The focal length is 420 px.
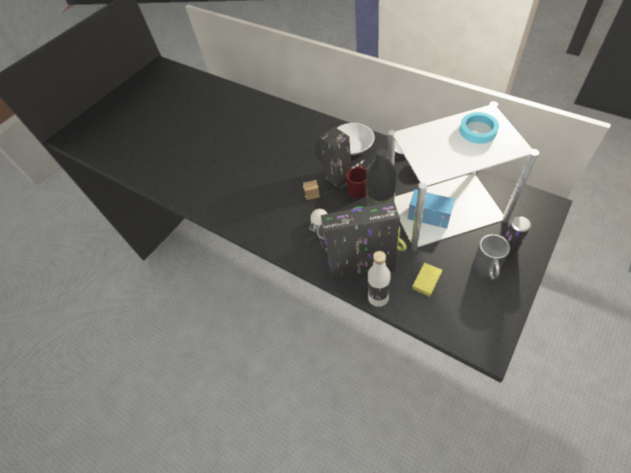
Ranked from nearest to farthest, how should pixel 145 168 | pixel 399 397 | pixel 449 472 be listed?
pixel 145 168
pixel 449 472
pixel 399 397

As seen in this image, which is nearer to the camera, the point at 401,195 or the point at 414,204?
the point at 414,204

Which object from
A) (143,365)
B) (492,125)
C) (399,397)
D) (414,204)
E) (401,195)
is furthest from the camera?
(143,365)

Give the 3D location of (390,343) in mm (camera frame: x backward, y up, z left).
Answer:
(-2125, -540, -379)

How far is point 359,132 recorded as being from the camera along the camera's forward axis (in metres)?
1.618

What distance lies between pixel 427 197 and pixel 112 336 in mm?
1881

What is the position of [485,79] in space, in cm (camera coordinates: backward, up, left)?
(-228.1, 86.6, -93.9)

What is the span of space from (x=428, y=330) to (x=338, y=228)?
1.306 ft

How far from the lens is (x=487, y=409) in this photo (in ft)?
6.219

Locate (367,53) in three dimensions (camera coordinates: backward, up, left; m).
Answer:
(-2.618, 1.144, -0.326)

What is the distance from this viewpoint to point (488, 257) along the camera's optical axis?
3.798ft

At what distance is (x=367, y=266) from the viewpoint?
1.232 m

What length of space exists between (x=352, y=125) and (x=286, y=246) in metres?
0.567

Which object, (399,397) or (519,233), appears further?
(399,397)

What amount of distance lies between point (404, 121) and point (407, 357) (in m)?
1.133

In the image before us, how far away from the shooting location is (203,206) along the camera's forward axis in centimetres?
151.5

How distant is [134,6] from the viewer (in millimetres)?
1898

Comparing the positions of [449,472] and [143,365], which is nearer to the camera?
[449,472]

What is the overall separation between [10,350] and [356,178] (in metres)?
2.140

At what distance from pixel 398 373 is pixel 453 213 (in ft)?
3.270

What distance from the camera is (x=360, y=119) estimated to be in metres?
2.027

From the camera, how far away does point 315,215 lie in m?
1.368

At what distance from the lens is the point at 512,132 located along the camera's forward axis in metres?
1.144
